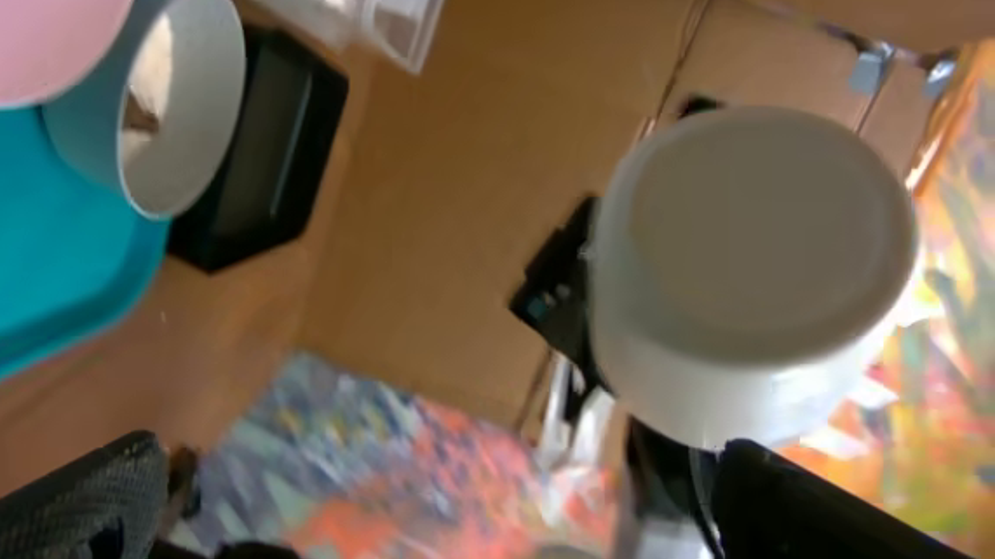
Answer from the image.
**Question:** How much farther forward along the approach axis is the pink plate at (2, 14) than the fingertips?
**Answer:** ~13.5cm

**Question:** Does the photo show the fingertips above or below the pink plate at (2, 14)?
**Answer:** below

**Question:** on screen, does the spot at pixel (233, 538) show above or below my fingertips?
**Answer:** below

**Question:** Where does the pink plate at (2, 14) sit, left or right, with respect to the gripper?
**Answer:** left

